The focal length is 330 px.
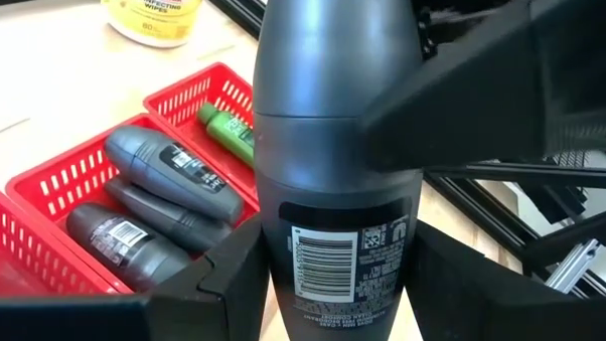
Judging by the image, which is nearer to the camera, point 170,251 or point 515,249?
point 170,251

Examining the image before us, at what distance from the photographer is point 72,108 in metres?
0.319

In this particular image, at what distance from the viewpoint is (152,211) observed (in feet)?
0.823

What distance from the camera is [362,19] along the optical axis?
0.210 ft

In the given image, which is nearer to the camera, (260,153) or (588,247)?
(260,153)

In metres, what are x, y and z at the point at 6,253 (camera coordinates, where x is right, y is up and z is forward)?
(-0.208, -0.059, 0.226)

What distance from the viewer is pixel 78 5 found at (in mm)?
390

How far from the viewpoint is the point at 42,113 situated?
0.302 meters

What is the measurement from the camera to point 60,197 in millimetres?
248

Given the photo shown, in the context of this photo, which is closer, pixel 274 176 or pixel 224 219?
pixel 274 176

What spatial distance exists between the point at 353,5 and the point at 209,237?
228 mm

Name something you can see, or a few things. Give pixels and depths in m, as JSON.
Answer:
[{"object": "grey oval bottle", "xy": [333, 139], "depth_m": 0.067}, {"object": "red baskets", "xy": [74, 179], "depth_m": 0.253}]

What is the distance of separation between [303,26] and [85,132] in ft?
1.065

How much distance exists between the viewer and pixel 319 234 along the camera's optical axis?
76mm

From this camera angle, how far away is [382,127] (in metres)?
0.062

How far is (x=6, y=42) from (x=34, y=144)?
0.123 metres

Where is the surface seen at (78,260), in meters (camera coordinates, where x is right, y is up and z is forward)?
(-0.137, -0.055, 0.197)

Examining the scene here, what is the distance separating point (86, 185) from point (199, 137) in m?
0.134
